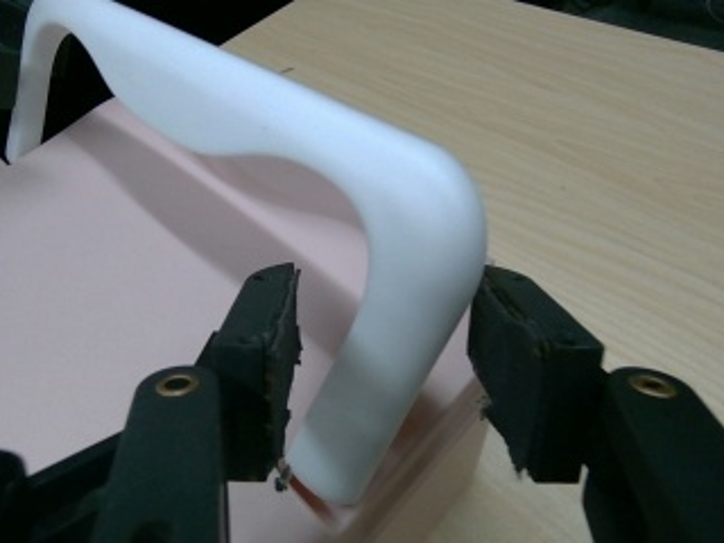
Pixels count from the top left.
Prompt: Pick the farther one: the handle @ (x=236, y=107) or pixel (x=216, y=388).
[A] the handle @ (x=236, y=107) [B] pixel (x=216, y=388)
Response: [A] the handle @ (x=236, y=107)

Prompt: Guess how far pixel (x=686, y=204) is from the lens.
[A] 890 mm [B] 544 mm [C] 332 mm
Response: [C] 332 mm

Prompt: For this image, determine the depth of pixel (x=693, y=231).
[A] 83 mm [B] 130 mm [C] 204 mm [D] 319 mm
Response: [D] 319 mm

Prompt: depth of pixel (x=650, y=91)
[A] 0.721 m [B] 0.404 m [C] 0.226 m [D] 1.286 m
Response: [B] 0.404 m

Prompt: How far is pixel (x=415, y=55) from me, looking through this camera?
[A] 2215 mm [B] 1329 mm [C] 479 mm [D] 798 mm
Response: [C] 479 mm

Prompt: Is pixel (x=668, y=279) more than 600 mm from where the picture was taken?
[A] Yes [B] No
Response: [B] No

